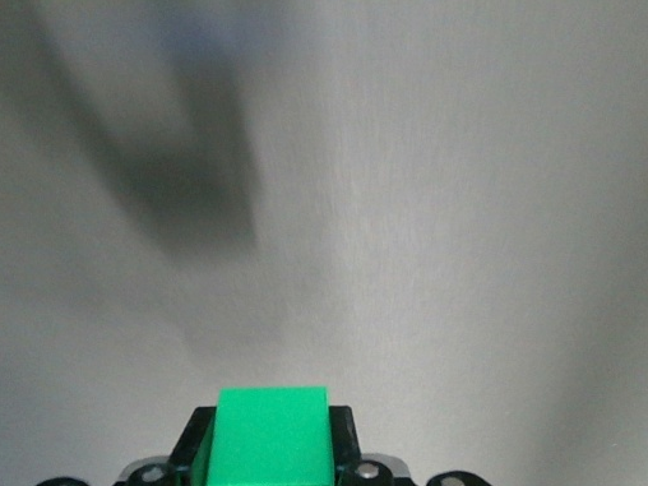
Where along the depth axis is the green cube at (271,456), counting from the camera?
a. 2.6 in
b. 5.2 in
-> b
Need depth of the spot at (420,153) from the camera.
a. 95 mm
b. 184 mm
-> b
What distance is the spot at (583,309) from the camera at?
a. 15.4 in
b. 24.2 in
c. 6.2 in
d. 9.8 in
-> d
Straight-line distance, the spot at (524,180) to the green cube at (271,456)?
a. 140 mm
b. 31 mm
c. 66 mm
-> a
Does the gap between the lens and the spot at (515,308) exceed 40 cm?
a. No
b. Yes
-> a
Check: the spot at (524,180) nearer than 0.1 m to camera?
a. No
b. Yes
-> a
